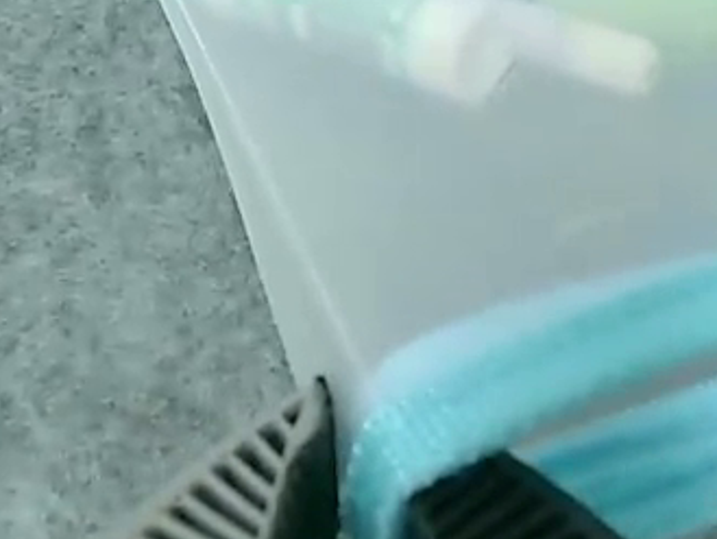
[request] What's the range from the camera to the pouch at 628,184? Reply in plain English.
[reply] That's 18.7 cm.
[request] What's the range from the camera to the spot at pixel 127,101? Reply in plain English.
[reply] That's 22.3 cm.
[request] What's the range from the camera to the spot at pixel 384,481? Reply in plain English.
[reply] That's 10.7 cm.
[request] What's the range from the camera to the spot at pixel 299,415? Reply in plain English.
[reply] That's 12.2 cm.
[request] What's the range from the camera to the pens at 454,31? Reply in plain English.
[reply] That's 22.0 cm.
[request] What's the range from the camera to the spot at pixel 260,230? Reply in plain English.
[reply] That's 19.7 cm.
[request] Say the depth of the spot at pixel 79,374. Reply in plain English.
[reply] It's roughly 19.5 cm from the lens.
